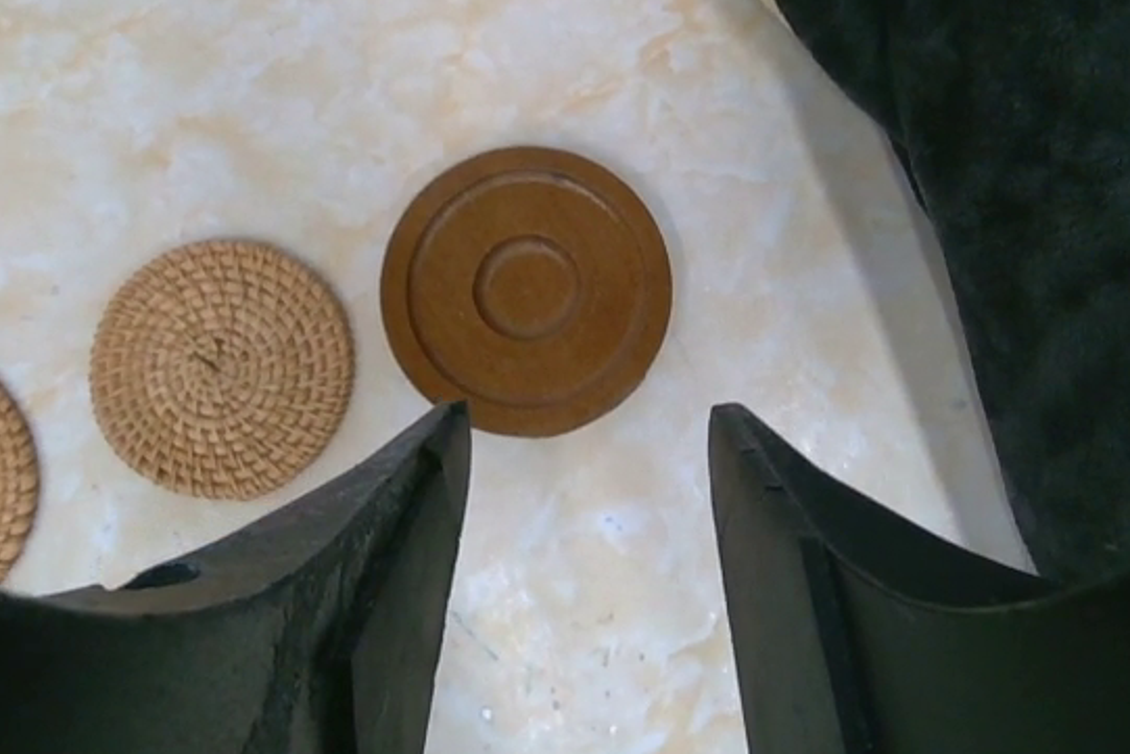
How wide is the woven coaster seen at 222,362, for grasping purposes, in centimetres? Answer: 10.0
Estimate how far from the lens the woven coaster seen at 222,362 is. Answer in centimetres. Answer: 30.6
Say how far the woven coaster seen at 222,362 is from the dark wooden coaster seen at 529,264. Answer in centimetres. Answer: 12.1
